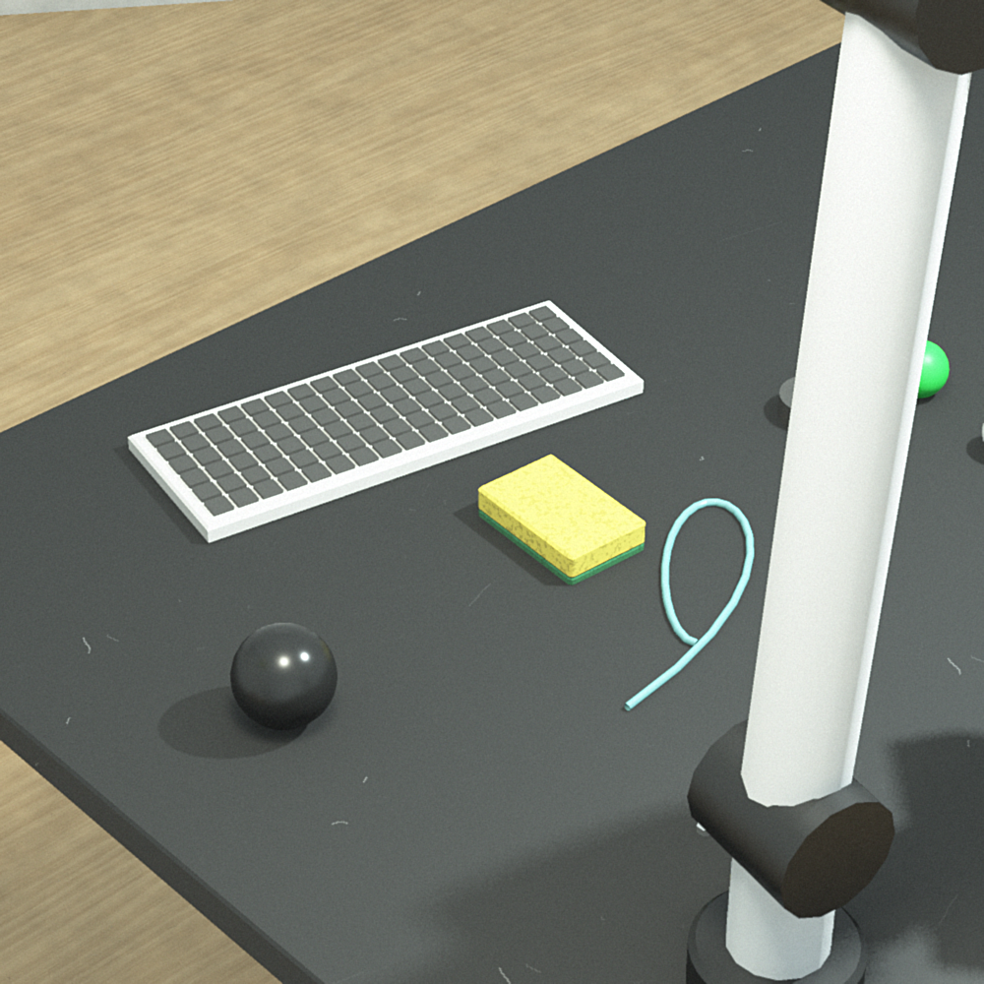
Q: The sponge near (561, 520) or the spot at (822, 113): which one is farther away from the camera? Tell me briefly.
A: Looks like the spot at (822, 113).
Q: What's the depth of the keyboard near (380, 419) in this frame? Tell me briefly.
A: Depth: 1.86 m.
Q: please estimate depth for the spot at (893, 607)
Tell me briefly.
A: 1.71 m, roughly.
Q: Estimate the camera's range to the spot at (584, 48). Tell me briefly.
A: 4.27 m, roughly.
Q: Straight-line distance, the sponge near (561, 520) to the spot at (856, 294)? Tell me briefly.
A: Estimated: 0.62 m.
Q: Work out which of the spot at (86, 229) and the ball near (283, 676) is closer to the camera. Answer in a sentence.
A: The ball near (283, 676) is closest.
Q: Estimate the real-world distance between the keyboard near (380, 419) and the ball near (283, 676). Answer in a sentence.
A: The distance is about 0.34 m.
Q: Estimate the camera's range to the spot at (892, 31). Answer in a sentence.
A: The camera is 1.07 m from the spot at (892, 31).
